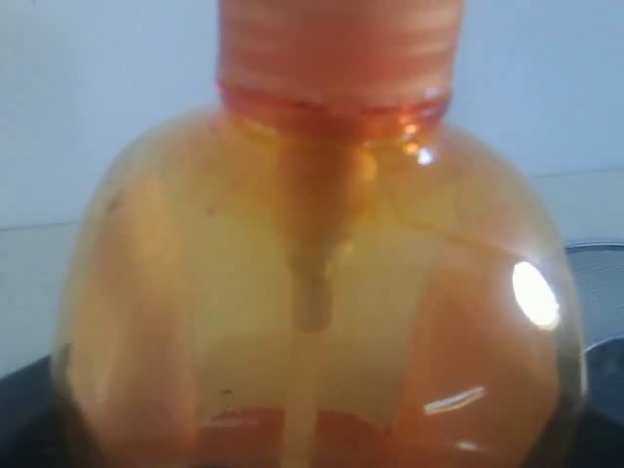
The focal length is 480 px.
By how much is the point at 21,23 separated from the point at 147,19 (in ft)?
0.253

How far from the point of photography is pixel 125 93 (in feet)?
1.148

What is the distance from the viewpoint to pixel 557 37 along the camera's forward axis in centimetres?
40.0

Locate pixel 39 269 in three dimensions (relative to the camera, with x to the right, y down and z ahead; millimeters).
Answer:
(-204, 43, 366)

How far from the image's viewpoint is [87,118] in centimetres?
35.5

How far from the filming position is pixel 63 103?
34.5cm

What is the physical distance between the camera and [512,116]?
439mm

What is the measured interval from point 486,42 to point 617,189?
0.209 meters

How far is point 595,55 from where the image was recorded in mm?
419

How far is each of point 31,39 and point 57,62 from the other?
2.0 centimetres

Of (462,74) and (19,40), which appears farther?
(462,74)

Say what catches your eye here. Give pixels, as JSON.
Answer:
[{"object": "bottle", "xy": [313, 292]}]

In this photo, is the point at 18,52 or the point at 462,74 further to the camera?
the point at 462,74

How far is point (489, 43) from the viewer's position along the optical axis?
390 millimetres

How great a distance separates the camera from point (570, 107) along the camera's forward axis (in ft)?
1.467

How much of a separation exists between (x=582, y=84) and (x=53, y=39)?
16.88 inches

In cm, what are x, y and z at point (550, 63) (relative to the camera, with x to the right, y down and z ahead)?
(20.5, -12.7, 41.4)

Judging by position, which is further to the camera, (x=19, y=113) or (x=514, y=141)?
(x=514, y=141)
